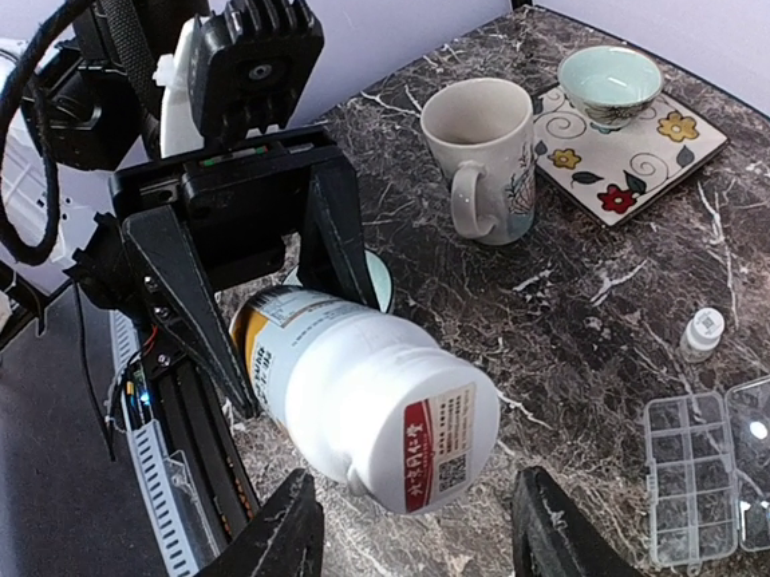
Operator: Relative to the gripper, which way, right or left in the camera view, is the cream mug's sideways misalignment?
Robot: right
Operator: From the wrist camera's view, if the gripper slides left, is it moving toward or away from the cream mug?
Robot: away from
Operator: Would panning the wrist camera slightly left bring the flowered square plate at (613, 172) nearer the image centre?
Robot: no
